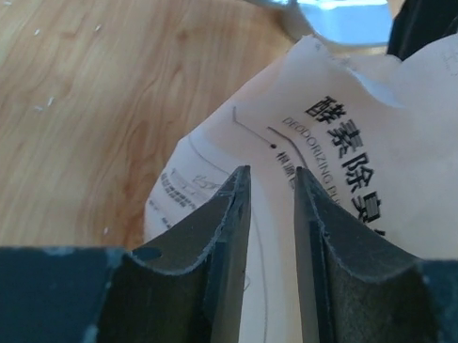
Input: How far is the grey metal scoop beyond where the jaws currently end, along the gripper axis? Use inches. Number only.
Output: 9.9
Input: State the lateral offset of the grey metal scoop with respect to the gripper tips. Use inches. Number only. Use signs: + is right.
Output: 2.2
